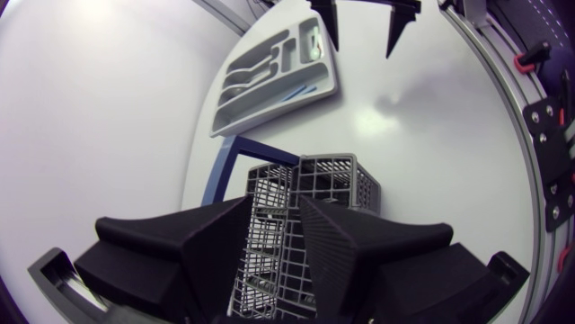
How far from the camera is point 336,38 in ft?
0.849

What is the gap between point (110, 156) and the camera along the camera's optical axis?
49.1 cm

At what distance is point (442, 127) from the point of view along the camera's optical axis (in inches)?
8.73

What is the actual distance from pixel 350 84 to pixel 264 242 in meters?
0.310

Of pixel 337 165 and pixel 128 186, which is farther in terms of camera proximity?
pixel 128 186

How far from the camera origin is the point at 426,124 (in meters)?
0.241

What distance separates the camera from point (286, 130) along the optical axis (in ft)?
1.405

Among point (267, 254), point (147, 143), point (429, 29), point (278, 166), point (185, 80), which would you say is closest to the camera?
point (267, 254)

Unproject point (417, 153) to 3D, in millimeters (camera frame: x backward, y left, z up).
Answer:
(-240, -195, -9)

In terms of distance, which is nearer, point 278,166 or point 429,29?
point 278,166

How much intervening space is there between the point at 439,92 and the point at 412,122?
2.86 inches

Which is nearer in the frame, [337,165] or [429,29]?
[337,165]

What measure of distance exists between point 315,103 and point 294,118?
5.6 centimetres

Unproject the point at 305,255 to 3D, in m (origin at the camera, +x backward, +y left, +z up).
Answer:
(-0.172, -0.024, -0.102)

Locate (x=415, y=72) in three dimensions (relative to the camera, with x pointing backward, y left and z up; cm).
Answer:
(-27.2, -23.1, 12.6)

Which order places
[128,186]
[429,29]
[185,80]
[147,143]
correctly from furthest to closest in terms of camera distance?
1. [185,80]
2. [147,143]
3. [128,186]
4. [429,29]

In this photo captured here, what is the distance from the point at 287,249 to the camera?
188 millimetres

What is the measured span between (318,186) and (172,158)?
25.49 inches

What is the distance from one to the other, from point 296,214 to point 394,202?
0.146 metres

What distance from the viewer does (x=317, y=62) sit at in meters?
0.386

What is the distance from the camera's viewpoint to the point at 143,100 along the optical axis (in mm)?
629

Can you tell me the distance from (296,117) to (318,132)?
0.072 metres

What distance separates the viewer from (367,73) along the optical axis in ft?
1.111
